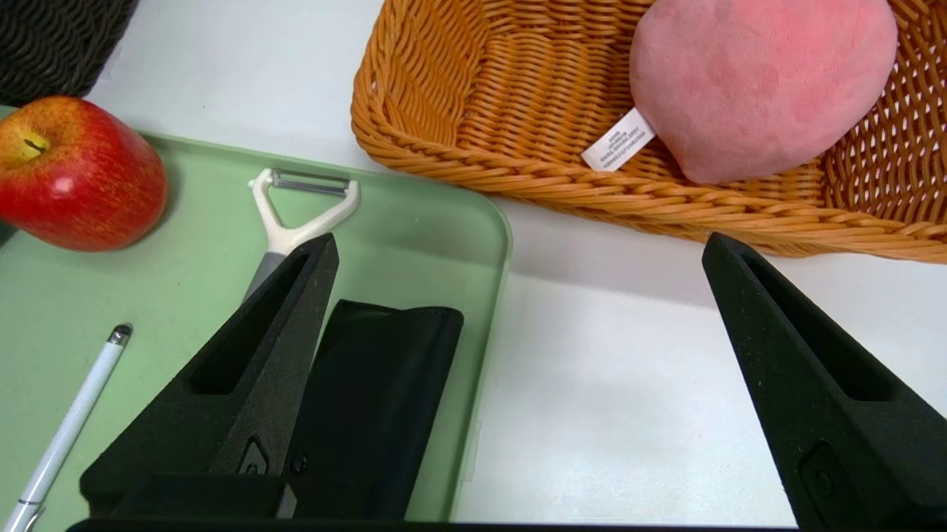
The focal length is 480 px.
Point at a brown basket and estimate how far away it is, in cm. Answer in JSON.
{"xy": [491, 80], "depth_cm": 31.7}
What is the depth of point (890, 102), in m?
0.26
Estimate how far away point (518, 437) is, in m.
0.26
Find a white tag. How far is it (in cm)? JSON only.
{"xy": [629, 135], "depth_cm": 28.1}
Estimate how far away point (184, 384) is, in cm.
7.8
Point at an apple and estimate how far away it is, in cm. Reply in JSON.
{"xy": [83, 179], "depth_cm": 23.7}
